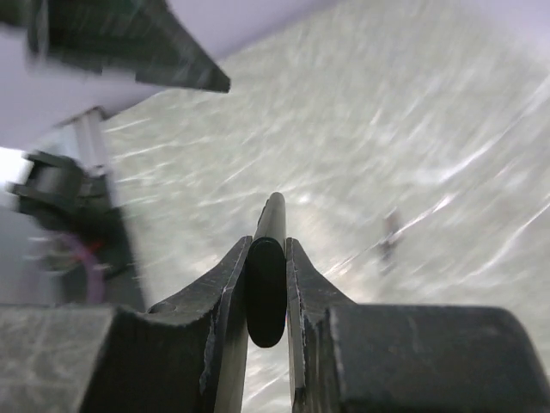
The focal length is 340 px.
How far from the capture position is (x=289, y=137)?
0.562 meters

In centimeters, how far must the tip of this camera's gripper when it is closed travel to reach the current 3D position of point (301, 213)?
33.9

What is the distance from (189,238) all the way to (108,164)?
248 mm

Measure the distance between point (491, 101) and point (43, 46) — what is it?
56.7 centimetres

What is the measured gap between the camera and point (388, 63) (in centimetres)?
60.0

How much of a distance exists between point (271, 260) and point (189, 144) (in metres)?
0.525

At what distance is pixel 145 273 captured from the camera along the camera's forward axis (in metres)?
0.492

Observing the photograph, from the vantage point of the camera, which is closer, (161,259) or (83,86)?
(161,259)

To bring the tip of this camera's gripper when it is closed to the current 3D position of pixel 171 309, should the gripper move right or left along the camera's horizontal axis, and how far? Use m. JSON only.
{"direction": "left", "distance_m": 0.019}

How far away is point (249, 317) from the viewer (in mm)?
119

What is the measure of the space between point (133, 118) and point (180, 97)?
4.00 inches

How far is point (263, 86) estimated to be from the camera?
0.638 meters

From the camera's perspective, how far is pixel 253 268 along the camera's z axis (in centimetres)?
11.9

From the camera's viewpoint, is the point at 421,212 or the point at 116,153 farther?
the point at 116,153

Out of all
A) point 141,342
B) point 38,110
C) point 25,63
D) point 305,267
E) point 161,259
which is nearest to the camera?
point 141,342

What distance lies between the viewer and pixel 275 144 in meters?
0.560

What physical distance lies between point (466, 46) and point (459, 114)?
0.531ft

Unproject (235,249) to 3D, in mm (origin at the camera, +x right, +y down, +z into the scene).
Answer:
(-17, 17, 129)

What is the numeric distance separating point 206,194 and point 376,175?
26.4cm

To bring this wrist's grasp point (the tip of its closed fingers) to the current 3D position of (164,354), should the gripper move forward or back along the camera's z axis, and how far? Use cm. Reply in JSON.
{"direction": "back", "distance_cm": 10.2}

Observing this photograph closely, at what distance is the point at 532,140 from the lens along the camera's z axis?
0.468m

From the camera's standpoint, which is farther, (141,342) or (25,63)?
(25,63)

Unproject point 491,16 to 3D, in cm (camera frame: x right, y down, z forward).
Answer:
(38.0, -33.8, 60.3)

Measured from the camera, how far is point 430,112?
52.9 centimetres

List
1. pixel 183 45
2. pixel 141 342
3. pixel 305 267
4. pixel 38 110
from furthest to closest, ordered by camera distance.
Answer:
1. pixel 38 110
2. pixel 183 45
3. pixel 305 267
4. pixel 141 342

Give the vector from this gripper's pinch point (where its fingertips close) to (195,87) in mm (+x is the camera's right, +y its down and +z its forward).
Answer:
(-44, -86, 45)

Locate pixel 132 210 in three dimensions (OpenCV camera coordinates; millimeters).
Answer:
(-245, 10, 555)
